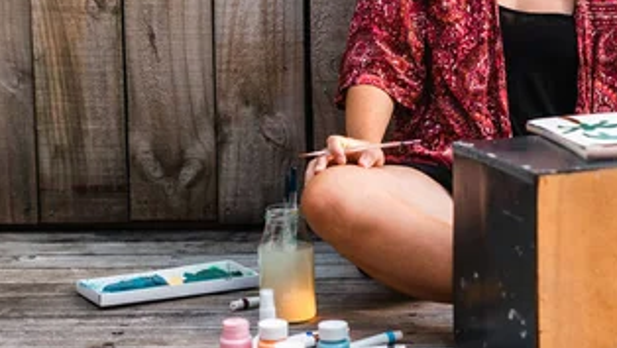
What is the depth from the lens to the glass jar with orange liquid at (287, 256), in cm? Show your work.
Opposite edges: (282, 203), (290, 323)
Physical size across the line of sight ≈ 21.6 cm
Size in the image = sqrt((290 - 282)^2 + (323 - 203)^2) = 120 px
Focal length ≈ 1330 px
Distance from the camera = focal length * physical size / size in the image = 1330 * 21.6 / 120 = 239.4 cm
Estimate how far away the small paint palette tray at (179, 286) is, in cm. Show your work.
Opposite edges: (80, 295), (256, 271)
Physical size across the line of sight ≈ 34.7 cm
Size in the image = sqrt((256 - 80)^2 + (295 - 271)^2) = 178 px
Distance from the camera = focal length * physical size / size in the image = 1330 * 34.7 / 178 = 259.3 cm
